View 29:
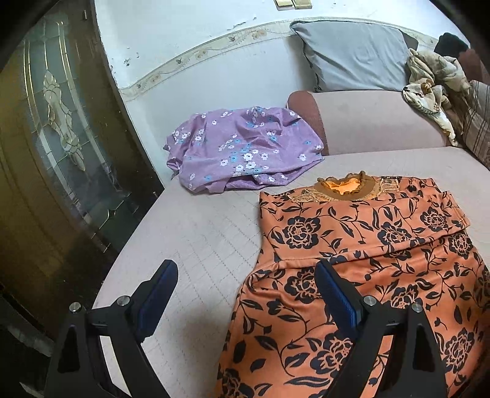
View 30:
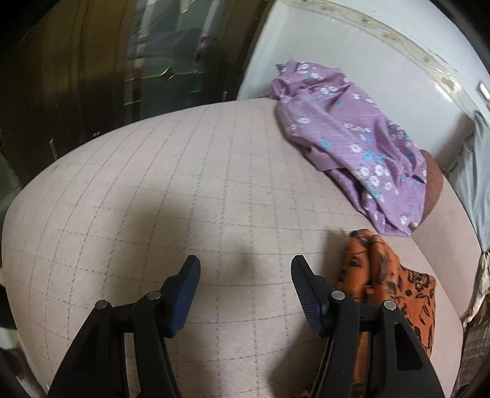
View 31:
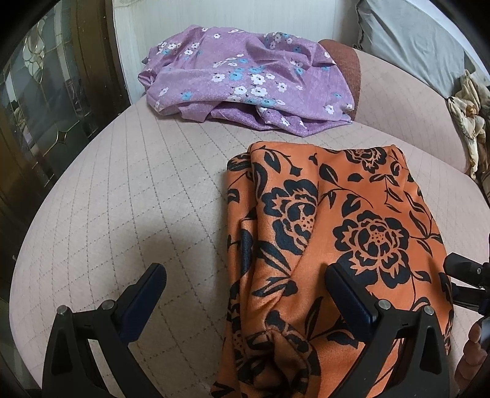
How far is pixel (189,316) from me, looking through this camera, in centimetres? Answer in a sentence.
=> From where the picture was taken, pixel (189,316) is about 12.9 centimeters away.
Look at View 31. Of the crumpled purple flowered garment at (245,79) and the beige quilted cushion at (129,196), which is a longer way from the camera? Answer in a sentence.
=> Depth comparison of the crumpled purple flowered garment at (245,79) and the beige quilted cushion at (129,196): the farther is the crumpled purple flowered garment.
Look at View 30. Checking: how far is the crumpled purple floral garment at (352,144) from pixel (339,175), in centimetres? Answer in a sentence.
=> The 3D distance between the crumpled purple floral garment at (352,144) and pixel (339,175) comes to 6.7 centimeters.
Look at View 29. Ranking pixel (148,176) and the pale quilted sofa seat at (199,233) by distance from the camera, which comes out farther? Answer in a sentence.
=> Between the pale quilted sofa seat at (199,233) and pixel (148,176), the one that lies farther from the camera is pixel (148,176).
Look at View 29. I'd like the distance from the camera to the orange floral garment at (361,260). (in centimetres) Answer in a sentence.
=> In camera coordinates, the orange floral garment at (361,260) has a depth of 24.1 centimeters.
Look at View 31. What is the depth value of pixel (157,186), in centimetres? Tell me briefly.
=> In camera coordinates, pixel (157,186) has a depth of 21.6 centimeters.
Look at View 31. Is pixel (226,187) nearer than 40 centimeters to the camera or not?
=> Yes
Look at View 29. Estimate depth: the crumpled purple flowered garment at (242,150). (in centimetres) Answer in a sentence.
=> From the look of it, the crumpled purple flowered garment at (242,150) is 51.0 centimeters from the camera.
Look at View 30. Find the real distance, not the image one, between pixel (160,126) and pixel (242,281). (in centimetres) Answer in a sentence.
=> Pixel (242,281) lies at a distance from pixel (160,126) of about 28.3 centimeters.
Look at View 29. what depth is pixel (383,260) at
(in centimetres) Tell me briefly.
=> The distance between the lens and pixel (383,260) is 22.4 centimeters.
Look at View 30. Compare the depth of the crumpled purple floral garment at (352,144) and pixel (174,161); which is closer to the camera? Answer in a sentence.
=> Between the crumpled purple floral garment at (352,144) and pixel (174,161), the one closer to the camera is pixel (174,161).
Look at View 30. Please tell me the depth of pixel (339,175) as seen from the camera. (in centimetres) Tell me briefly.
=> Looking through the camera, pixel (339,175) is about 32.3 centimeters away.
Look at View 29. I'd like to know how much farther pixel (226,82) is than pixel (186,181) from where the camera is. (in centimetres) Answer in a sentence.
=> Behind pixel (186,181), at a greater camera distance, sits pixel (226,82), by 18.4 centimeters.
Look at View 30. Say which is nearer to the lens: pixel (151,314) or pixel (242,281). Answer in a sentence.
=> For pixel (151,314) versus pixel (242,281), closer to the camera is pixel (151,314).
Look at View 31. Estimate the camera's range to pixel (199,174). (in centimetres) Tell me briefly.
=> Pixel (199,174) is at a depth of 22.7 centimeters.
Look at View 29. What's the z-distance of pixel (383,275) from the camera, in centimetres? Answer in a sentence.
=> From the look of it, pixel (383,275) is 20.8 centimeters from the camera.
